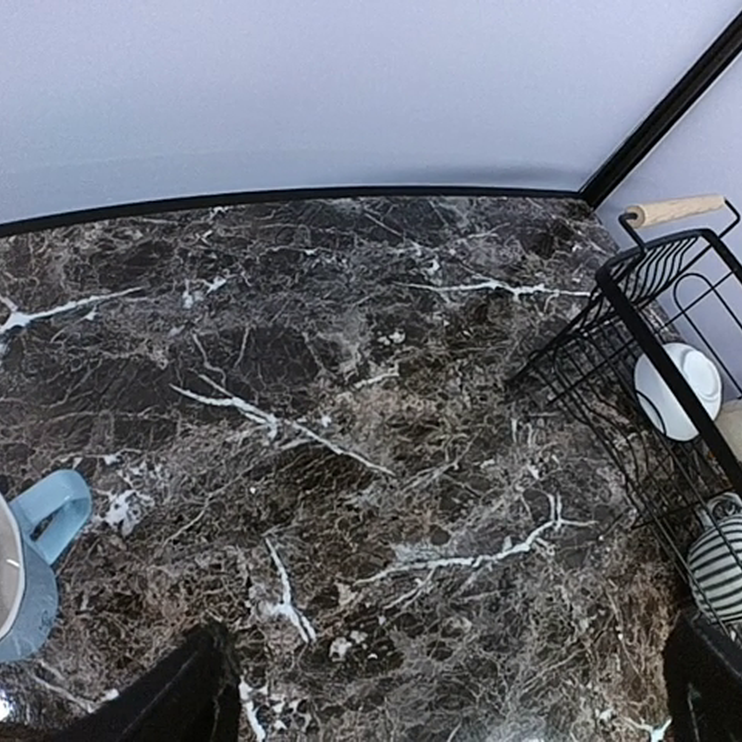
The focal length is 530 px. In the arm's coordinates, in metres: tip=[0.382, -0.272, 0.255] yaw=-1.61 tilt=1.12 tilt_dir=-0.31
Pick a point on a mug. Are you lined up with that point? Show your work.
Mug: at (2, 586)
Going straight down, the gripper lands at: (258, 680)
Offset right in the image ≈ -0.162 m
Offset up in the image ≈ 0.019 m
Image right, in the arm's axes = (cos(yaw), sin(yaw)) = (cos(-1.61), sin(-1.61)) = (-0.039, -0.999)
Image up, in the arm's axes = (-sin(yaw), cos(yaw)) = (0.999, -0.039)
Move = offset right × image right + offset up × image up = -0.162 × (-0.039, -0.999) + 0.019 × (0.999, -0.039) = (0.025, 0.161) m
Goal = tip + move = (0.382, -0.272) + (0.025, 0.161) = (0.407, -0.111) m
Length of the move = √(0.025² + 0.161²) = 0.163 m
Lined up (within 0.02 m)? 0.163 ≥ 0.02, so no
